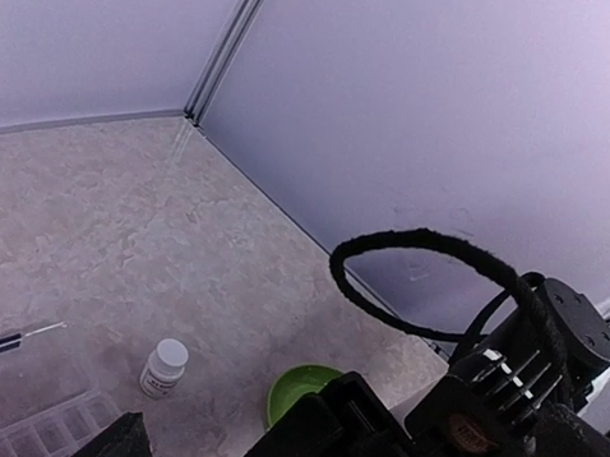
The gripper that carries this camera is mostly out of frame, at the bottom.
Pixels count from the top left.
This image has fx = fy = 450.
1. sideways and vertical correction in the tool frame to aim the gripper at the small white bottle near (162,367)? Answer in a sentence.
The gripper should go 14.8 cm to the left and 18.0 cm down.
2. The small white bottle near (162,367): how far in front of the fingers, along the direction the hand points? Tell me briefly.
19.5 cm in the pointing direction.
